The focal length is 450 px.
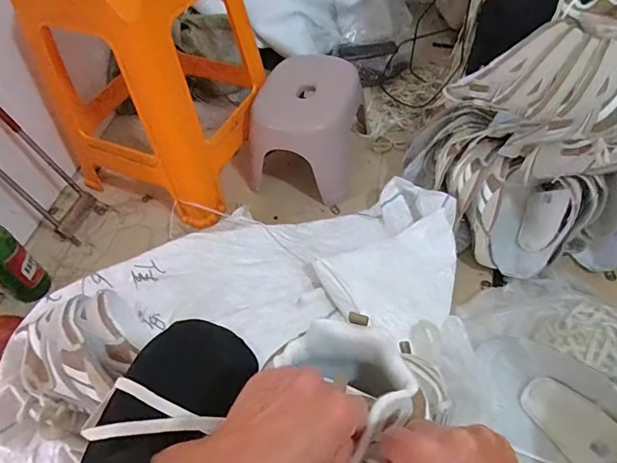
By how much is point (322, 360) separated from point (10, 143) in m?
0.866

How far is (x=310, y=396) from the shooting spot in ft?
0.823

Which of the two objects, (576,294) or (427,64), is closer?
(576,294)

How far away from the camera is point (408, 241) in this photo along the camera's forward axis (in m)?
0.831

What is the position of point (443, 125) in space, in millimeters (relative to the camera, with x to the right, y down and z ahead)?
(282, -222, 951)

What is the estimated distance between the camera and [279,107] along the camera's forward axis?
3.168 feet

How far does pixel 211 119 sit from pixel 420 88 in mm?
542

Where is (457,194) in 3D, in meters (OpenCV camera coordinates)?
(0.281, -0.070, 0.858)

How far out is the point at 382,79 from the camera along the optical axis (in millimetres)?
1207

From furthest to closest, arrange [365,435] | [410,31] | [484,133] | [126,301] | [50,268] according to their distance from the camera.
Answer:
1. [410,31]
2. [50,268]
3. [484,133]
4. [126,301]
5. [365,435]

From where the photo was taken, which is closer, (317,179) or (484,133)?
(484,133)

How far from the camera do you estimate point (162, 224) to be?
0.980m

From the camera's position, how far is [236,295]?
2.512ft

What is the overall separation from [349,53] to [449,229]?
0.745 m

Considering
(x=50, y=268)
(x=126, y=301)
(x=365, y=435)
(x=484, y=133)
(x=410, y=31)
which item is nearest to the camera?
(x=365, y=435)

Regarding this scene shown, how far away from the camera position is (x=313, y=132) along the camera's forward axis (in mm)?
965

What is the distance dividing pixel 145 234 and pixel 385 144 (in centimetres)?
58.5

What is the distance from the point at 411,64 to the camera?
122.8 cm

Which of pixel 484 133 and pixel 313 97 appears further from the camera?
pixel 313 97

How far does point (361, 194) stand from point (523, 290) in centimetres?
38.1

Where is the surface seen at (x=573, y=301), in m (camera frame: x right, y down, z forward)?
(0.433, 0.114, 0.743)

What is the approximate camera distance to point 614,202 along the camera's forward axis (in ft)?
2.718

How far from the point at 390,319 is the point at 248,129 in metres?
0.499
